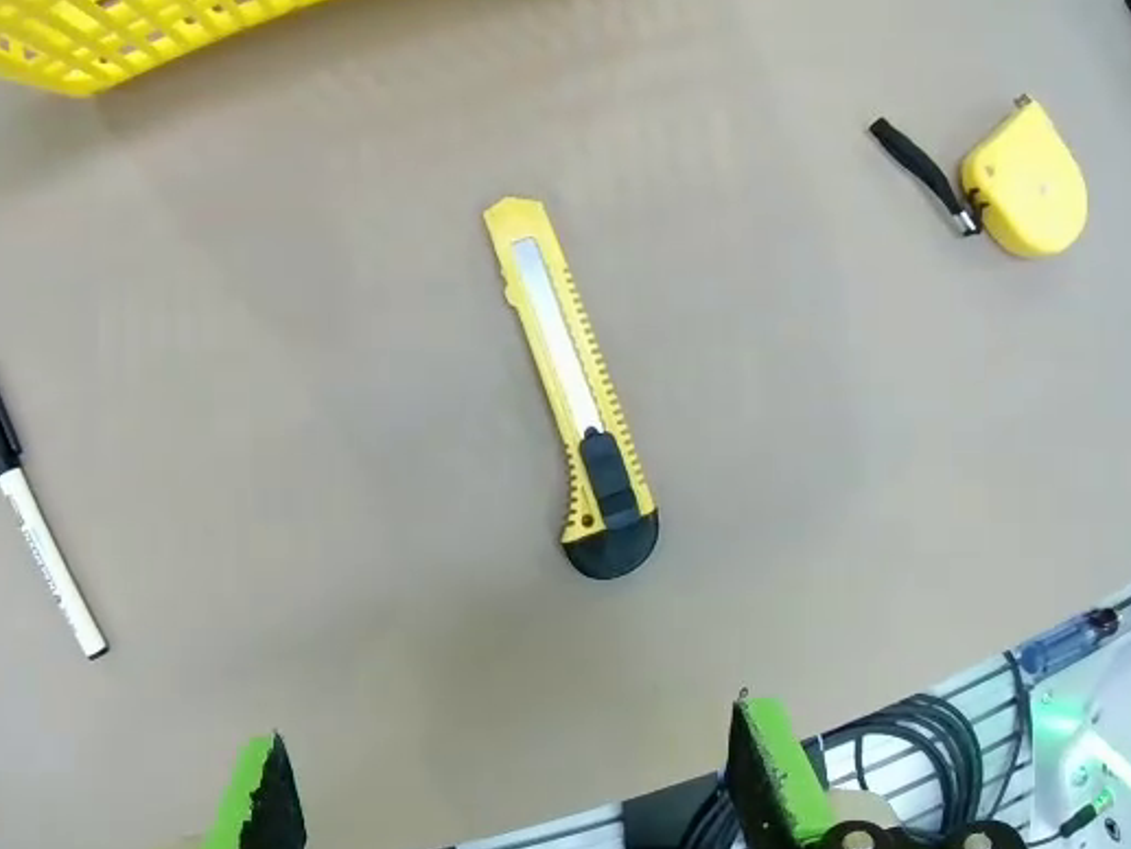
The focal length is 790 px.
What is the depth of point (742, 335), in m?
0.29
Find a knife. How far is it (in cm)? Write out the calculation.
Position in the image: (574, 401)
Edges: (531, 200), (621, 575)
Size in the image = sqrt((621 - 531)^2 + (575 - 200)^2) = 386 px
Real size: about 14.3 cm
Depth = focal length * real size / size in the image = 790 * 14.3 / 386 = 29.3 cm
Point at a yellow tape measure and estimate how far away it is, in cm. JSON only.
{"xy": [1024, 173], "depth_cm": 24.9}
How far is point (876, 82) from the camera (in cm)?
26.8
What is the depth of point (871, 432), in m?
0.29
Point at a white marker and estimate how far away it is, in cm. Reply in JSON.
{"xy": [31, 539], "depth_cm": 30.8}
